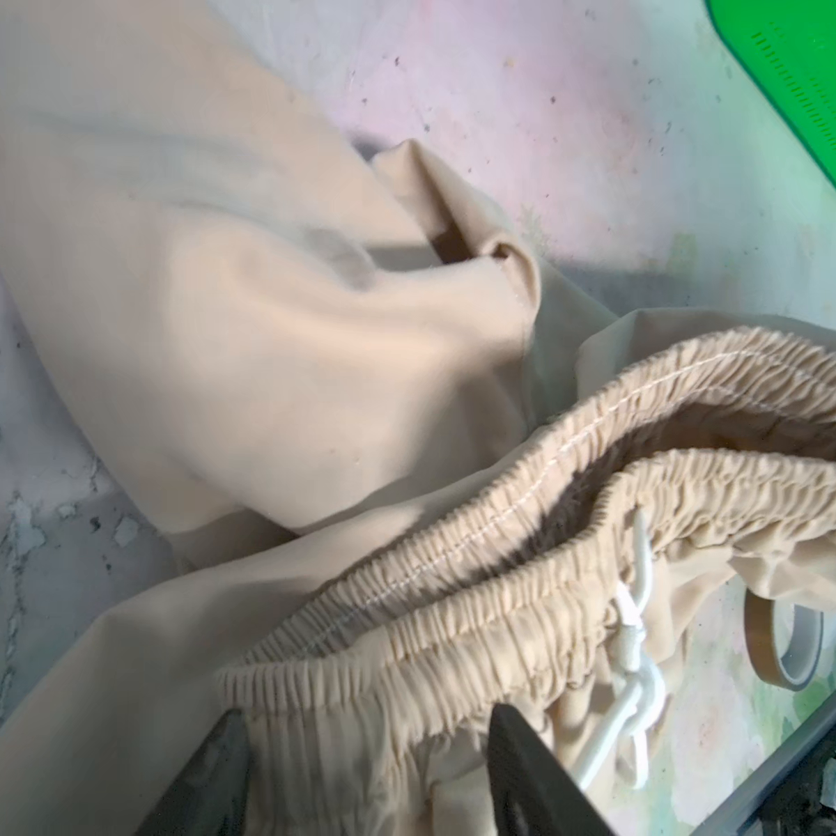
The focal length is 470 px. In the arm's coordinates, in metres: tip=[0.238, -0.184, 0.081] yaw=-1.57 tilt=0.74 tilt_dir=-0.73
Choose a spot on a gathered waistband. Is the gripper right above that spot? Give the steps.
Gathered waistband: at (439, 579)
Going straight down, the gripper lands at: (364, 724)
Error right in the image: about 0.025 m
Error up in the image: about 0.023 m
Image right, in the arm's axes = (cos(yaw), sin(yaw)) = (cos(-1.57), sin(-1.57)) = (0.001, -1.000)
Image up, in the arm's axes = (-sin(yaw), cos(yaw)) = (1.000, 0.001)
Move = error right * image right + error up * image up = 0.025 * (0.001, -1.000) + 0.023 * (1.000, 0.001) = (0.023, -0.025) m
Goal = tip + move = (0.238, -0.184) + (0.023, -0.025) = (0.261, -0.209) m
Distance to move = sqrt(0.023^2 + (-0.025)^2) = 0.034 m
Lined up (within 0.02 m)? 0.034 >= 0.02, so no
